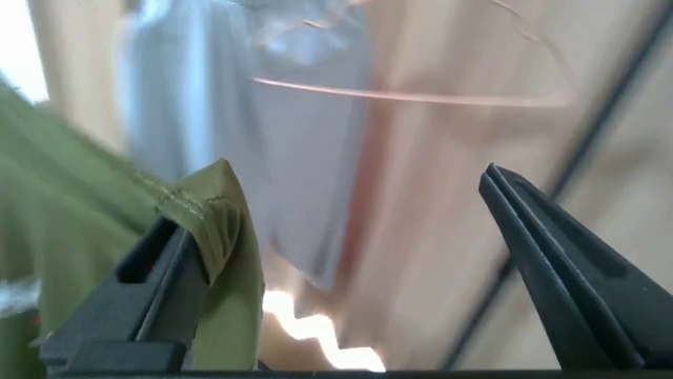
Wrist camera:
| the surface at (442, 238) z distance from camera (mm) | 758 |
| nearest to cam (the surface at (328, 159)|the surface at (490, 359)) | surface at (328, 159) |
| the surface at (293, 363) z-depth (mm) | 942 |
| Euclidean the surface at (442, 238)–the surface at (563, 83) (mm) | 373 |
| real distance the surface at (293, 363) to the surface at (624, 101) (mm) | 933 |
